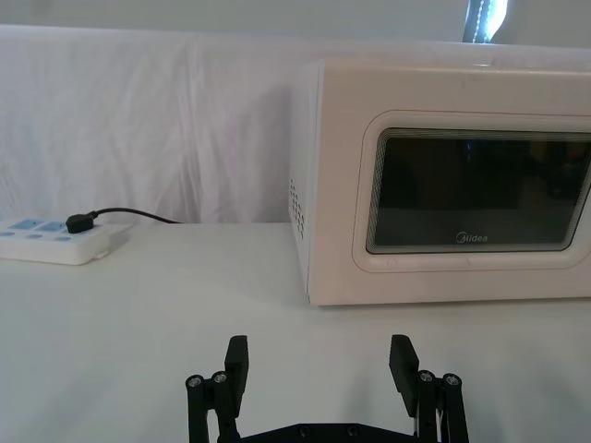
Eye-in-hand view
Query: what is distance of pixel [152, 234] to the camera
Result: 56.9 cm.
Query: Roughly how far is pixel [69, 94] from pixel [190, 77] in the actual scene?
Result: 20.0 cm.
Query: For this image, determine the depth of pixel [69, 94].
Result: 59.8 cm.
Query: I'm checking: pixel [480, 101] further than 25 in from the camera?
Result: No.
